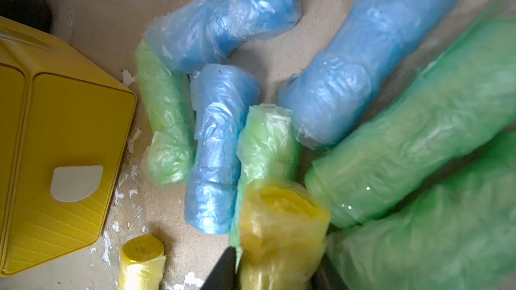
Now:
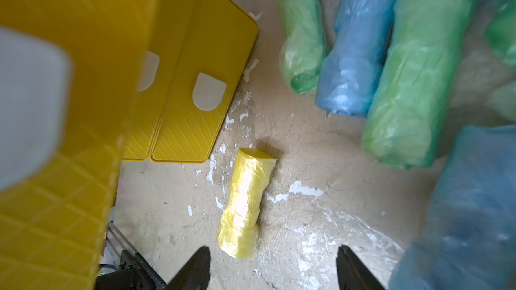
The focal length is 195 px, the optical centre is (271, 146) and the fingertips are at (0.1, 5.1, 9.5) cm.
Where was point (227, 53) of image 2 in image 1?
[95, 133]
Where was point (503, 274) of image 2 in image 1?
out of view
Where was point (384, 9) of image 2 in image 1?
[231, 136]
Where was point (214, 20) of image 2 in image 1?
[61, 108]
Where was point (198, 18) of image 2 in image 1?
[32, 113]
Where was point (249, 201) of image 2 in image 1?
out of view
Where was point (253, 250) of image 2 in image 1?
out of view
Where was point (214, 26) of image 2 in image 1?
[63, 114]
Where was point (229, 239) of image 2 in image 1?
out of view
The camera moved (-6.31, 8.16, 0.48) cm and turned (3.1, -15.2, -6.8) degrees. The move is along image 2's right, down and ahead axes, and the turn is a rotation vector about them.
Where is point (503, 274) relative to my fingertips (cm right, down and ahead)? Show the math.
Same point in image 1: out of view, so can't triangulate
Depth by eye: about 7.9 cm
Right of the camera: about 9.4 cm
Down from the camera: about 4.9 cm
Offset = (right, down, depth) - fingertips = (9.4, 4.9, 7.9) - (0.1, 5.1, 9.5) = (9.3, -0.2, -1.6) cm
Between the fingers? no
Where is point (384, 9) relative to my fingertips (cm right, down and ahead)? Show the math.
Same point in image 1: (231, 136)
Lens distortion: small
With the camera's turn undone = (231, 136) rotated by (-3.1, 15.2, 6.8) degrees = (284, 145)
Shift in y = 145 - 9 = 136 px
Pixels from centre = 145 - 146 = -1 px
Depth = (focal length * move down - pixels from centre * move ahead) / shift = (195 * 8.16 - (-1) * 0.48) / 136 = (1591.2 - (-0.48)) / 136 = 1591.68 / 136 = 11.7 cm
Right of the camera: about 6.7 cm
Down from the camera: about -7.6 cm
Offset = (right, down, depth) - fingertips = (6.7, -7.6, 11.7) - (0.1, 5.1, 9.5) = (6.6, -12.7, 2.2) cm
Between the fingers? no
